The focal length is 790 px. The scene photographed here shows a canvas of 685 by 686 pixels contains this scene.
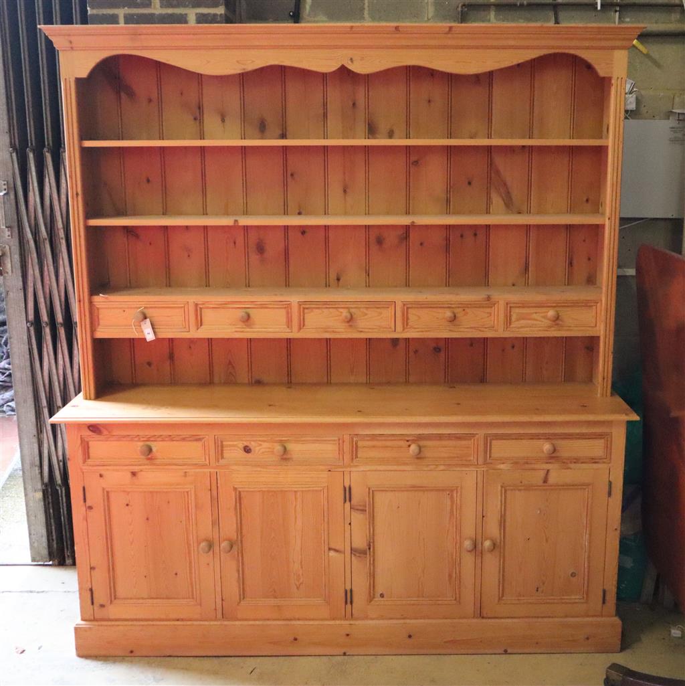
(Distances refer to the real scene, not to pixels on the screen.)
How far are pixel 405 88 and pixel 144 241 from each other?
1.07 metres

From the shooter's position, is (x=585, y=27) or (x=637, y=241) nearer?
(x=585, y=27)

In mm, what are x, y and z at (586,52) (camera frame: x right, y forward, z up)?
(773, 2494, 917)

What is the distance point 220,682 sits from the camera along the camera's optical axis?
8.22 feet

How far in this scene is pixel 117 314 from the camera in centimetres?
267

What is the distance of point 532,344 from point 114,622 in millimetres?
1745

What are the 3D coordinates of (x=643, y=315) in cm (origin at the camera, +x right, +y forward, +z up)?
(104, 272, 9)

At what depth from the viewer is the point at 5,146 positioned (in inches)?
115

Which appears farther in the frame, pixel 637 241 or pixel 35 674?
pixel 637 241

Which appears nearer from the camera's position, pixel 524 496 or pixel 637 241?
pixel 524 496

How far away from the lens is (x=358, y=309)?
2.64 meters

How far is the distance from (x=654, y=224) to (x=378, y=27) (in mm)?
1321

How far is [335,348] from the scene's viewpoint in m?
2.89

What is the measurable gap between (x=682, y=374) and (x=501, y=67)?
114cm

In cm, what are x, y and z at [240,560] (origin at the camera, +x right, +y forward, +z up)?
(-34, 260, -72)

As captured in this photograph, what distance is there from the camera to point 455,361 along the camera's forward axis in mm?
2893

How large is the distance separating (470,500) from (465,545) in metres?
0.15

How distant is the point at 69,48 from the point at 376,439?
1573 mm

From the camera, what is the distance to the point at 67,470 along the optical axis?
3.19 m

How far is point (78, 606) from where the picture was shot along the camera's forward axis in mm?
2934

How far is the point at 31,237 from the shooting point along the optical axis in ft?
9.78
